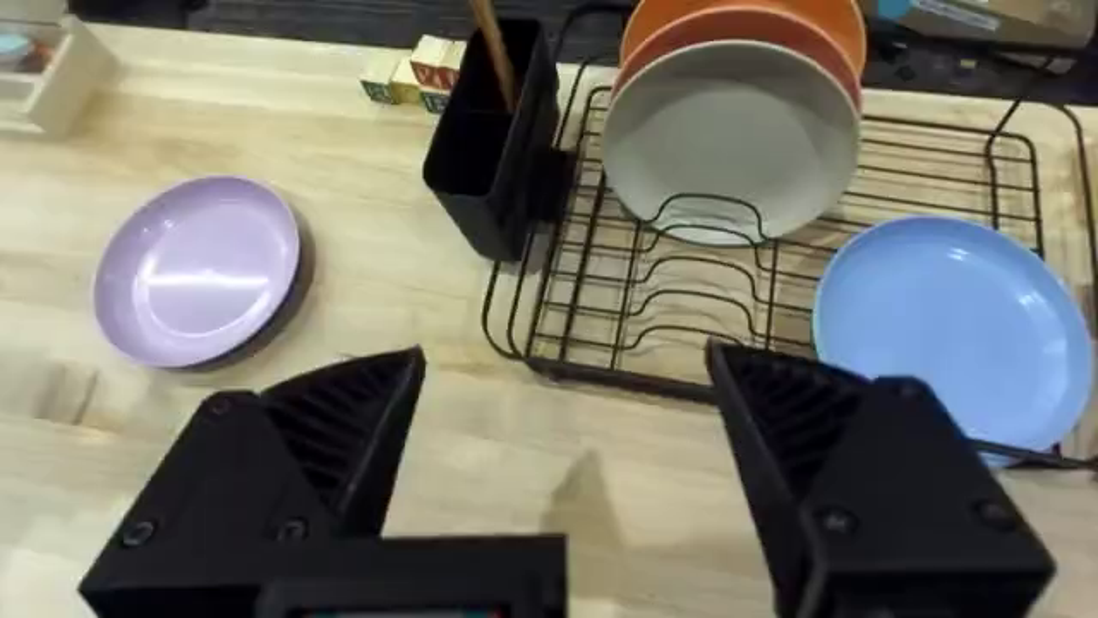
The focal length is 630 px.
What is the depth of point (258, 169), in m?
0.585
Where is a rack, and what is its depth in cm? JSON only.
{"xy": [584, 294], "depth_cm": 50.6}
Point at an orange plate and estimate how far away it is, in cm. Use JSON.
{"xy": [738, 26], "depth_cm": 39.1}
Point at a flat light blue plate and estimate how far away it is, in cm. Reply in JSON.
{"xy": [935, 335], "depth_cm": 44.5}
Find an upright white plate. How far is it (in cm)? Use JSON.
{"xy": [729, 139], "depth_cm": 45.3}
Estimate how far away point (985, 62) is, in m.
1.678
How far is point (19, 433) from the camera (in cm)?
50.2
